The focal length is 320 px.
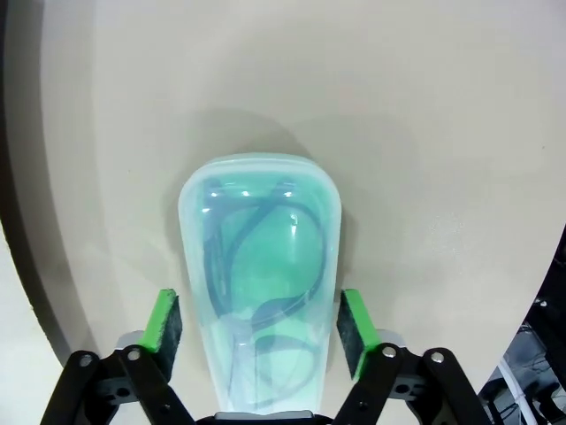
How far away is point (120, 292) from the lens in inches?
6.52

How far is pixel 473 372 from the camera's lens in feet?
0.64

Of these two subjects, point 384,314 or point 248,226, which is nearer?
point 248,226

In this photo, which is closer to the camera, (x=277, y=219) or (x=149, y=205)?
(x=277, y=219)

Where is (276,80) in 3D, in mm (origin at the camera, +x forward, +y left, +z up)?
(119, 3, 55)

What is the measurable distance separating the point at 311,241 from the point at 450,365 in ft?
0.22

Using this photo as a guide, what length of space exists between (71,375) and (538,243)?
23.3 centimetres

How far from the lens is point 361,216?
143mm

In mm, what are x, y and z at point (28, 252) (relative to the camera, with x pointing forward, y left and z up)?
(154, 159, -21)

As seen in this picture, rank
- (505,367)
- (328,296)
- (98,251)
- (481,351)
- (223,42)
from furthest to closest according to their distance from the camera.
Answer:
1. (505,367)
2. (481,351)
3. (98,251)
4. (328,296)
5. (223,42)

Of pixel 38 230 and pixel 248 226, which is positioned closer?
pixel 248 226

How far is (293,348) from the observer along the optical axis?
0.14 metres

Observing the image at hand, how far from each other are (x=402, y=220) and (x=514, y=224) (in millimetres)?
70

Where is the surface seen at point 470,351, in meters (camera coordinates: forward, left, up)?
(0.184, -0.132, -0.092)

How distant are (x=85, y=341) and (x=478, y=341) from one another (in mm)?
276

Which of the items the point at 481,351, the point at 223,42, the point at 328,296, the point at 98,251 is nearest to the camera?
the point at 223,42

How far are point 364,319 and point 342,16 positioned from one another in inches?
4.69

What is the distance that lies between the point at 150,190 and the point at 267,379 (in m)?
0.11

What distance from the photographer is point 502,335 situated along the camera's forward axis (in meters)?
0.18

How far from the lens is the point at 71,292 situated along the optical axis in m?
0.17

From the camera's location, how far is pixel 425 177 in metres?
0.13

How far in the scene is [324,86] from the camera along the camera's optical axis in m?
0.12

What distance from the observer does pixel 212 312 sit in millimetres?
131
